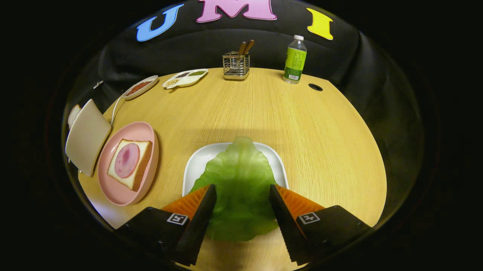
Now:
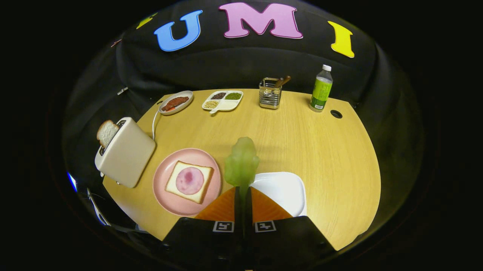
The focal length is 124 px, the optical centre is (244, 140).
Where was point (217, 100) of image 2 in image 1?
[179, 78]
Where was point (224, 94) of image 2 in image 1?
[188, 73]
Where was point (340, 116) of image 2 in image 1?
[320, 89]
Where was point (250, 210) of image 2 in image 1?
on the gripper
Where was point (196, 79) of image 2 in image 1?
[164, 64]
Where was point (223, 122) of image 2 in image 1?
[180, 96]
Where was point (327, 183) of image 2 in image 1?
[318, 159]
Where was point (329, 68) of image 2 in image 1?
[301, 38]
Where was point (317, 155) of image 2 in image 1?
[296, 123]
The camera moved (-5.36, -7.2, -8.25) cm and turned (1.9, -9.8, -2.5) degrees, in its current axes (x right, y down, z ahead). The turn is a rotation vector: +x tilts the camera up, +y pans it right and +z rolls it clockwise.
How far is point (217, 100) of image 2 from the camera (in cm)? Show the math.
Match in image 1: (179, 78)
Lens distortion: too large to triangulate
Depth by eye ≈ 49.5 cm
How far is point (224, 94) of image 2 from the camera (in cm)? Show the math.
Match in image 1: (188, 73)
Lens distortion: too large to triangulate
Depth by eye ≈ 53.1 cm
